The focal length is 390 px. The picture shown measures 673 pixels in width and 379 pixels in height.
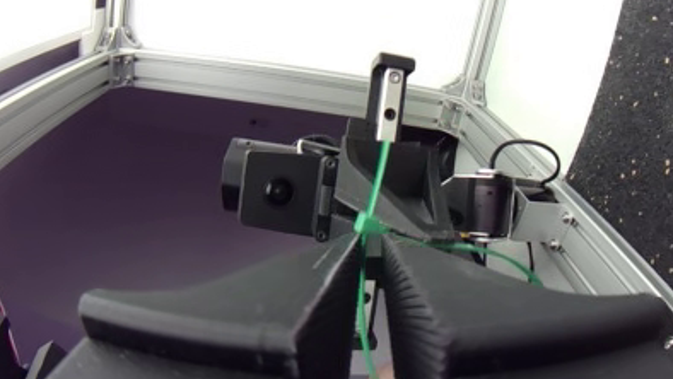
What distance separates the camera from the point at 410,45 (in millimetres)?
732

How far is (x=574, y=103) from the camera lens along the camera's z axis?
0.446m

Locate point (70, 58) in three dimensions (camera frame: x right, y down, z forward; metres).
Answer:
(-0.499, -0.217, 0.565)

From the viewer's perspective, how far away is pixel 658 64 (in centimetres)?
28.2

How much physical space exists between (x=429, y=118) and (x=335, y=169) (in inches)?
23.40

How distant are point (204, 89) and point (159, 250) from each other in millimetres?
1227

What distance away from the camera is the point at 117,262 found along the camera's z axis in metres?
1.516

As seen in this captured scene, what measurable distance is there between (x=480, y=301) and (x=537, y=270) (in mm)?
536

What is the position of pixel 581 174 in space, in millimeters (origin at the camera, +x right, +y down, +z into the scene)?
(302, -10, 413)

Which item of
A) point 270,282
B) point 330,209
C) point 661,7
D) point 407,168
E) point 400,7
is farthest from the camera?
point 400,7

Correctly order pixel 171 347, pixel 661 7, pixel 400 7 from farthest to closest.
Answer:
pixel 400 7 > pixel 661 7 > pixel 171 347

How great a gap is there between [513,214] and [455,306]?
1.368ft

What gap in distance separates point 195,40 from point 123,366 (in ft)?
2.569

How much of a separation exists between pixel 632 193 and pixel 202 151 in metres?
2.660

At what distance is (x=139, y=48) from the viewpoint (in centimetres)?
67.7

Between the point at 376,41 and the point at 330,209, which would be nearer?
the point at 330,209

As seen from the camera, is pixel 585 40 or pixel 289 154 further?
pixel 585 40

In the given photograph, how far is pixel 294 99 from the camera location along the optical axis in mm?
740

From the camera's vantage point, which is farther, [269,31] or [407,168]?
[269,31]

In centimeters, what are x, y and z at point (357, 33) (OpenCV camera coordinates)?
(3.9, -30.6, 72.0)

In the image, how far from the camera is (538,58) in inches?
21.05

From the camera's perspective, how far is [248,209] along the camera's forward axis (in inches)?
8.75

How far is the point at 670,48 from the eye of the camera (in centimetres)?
26.2
